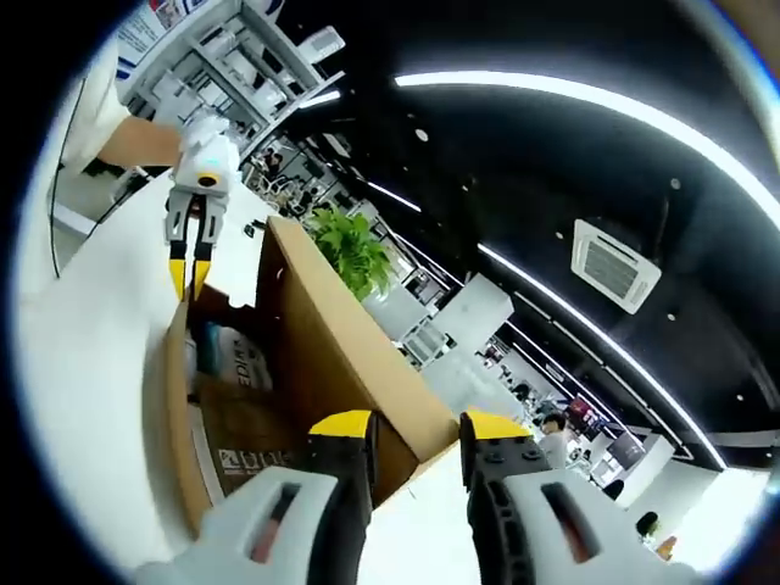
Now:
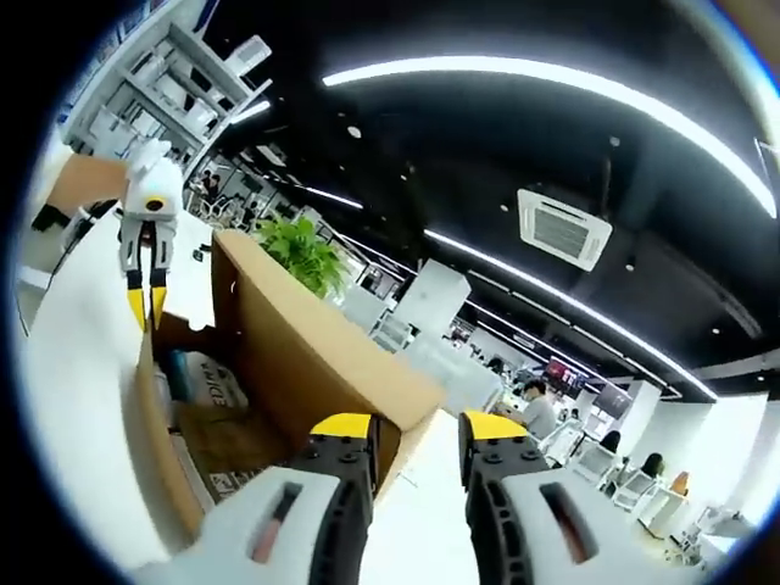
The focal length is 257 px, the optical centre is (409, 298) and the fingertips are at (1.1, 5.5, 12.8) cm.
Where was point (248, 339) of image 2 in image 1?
[284, 325]
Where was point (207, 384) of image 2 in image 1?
[235, 362]
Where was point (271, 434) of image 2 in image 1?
[287, 420]
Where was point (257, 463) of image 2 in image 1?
[267, 446]
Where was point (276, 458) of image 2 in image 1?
[285, 445]
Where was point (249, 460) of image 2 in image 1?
[260, 441]
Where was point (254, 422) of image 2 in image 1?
[273, 406]
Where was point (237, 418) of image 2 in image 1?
[257, 400]
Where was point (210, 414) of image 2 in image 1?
[232, 392]
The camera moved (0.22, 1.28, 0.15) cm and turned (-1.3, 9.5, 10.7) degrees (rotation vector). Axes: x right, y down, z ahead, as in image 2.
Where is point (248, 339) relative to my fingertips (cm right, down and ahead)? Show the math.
Same point in image 1: (284, 325)
Lens distortion: too large to triangulate
Depth ≈ 27.9 cm
Right of the camera ≈ -20.7 cm
Down from the camera ≈ 5.3 cm
Offset = (right, down, depth) - fingertips = (-20.7, 5.3, 27.9) - (1.1, 5.5, 12.8) = (-21.8, -0.2, 15.1) cm
Would the fingertips close on that exact spot? no
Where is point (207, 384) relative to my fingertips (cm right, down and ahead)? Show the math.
Same point in image 1: (235, 362)
Lens distortion: too large to triangulate
Depth ≈ 20.9 cm
Right of the camera ≈ -22.6 cm
Down from the camera ≈ 9.6 cm
Offset = (right, down, depth) - fingertips = (-22.6, 9.6, 20.9) - (1.1, 5.5, 12.8) = (-23.7, 4.1, 8.1) cm
Would the fingertips close on that exact spot? no
